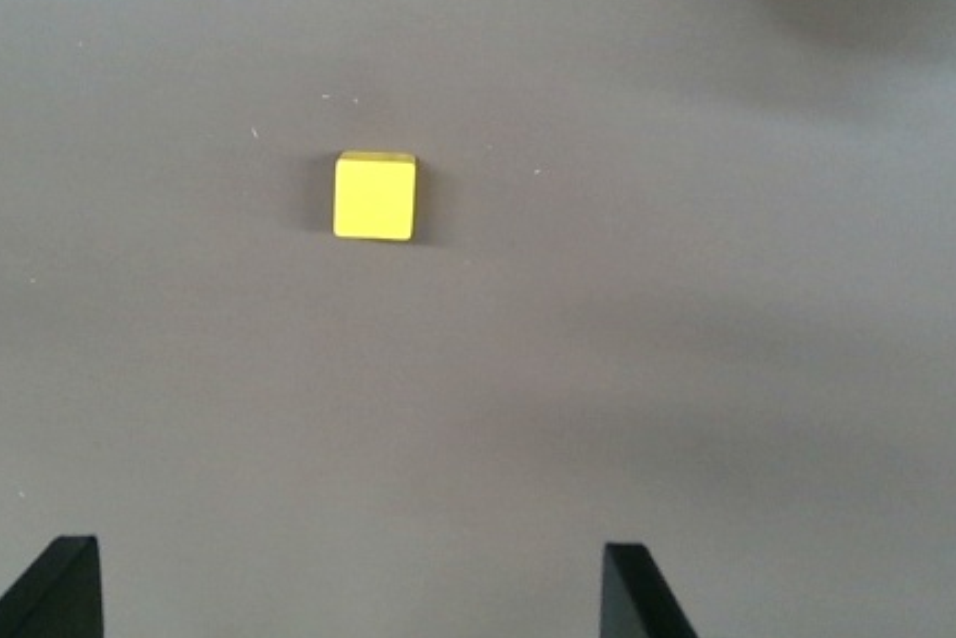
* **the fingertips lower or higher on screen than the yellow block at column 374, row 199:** lower
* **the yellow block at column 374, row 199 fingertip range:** 15.2in
